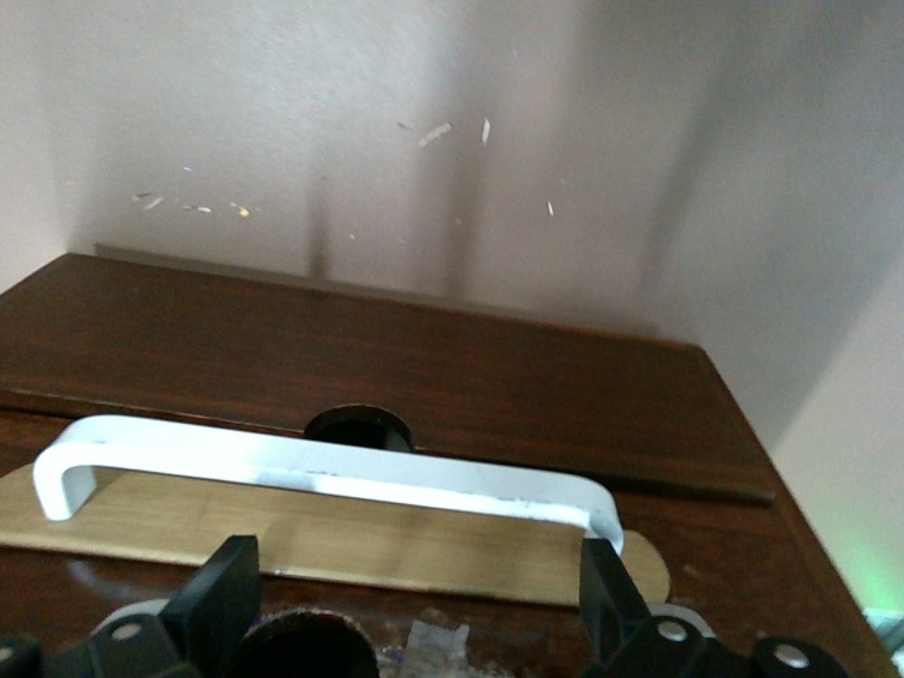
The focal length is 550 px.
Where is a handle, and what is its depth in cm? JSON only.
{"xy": [115, 441], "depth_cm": 14.4}
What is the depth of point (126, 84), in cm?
23.6
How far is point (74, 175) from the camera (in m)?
0.259
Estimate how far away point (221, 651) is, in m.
0.128
